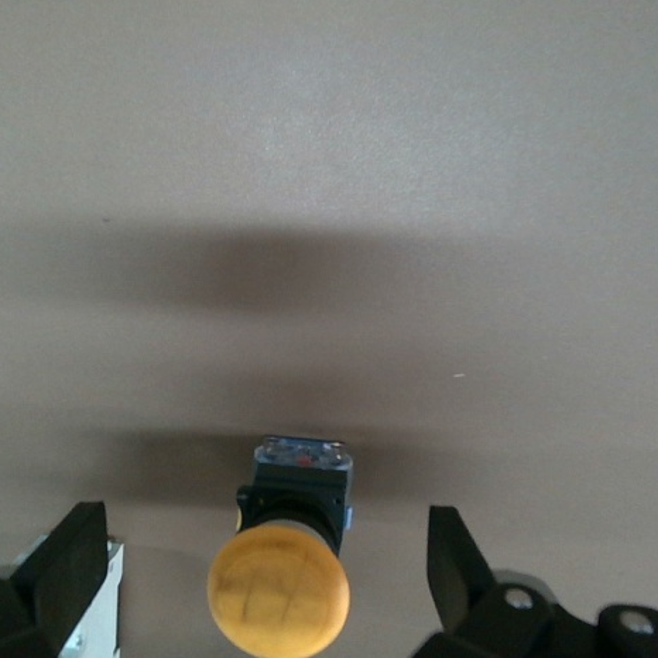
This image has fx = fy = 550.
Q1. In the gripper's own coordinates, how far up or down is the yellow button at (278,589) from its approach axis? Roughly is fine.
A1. Target offset 9 mm down.

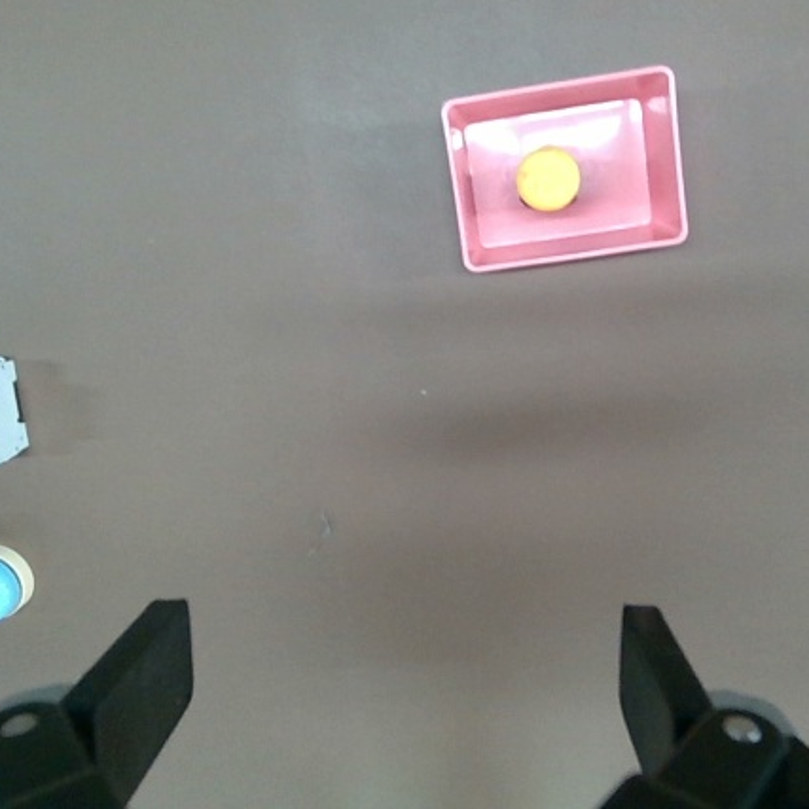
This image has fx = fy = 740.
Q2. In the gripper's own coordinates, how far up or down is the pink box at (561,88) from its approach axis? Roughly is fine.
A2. Target offset 194 mm up.

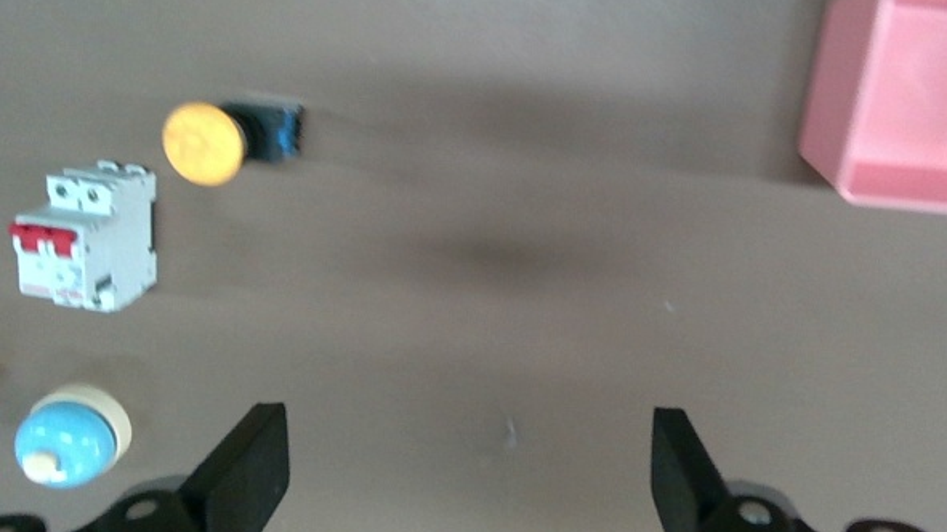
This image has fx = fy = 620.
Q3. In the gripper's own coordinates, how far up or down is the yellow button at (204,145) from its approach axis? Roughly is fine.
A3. Target offset 69 mm up.

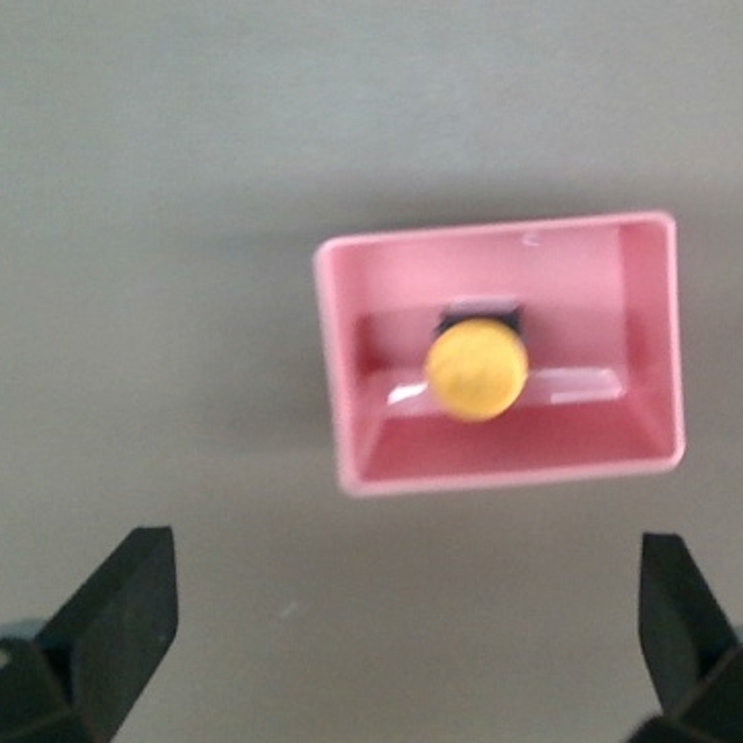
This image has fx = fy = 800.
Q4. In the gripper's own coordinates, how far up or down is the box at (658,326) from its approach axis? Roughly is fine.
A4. Target offset 10 mm up.

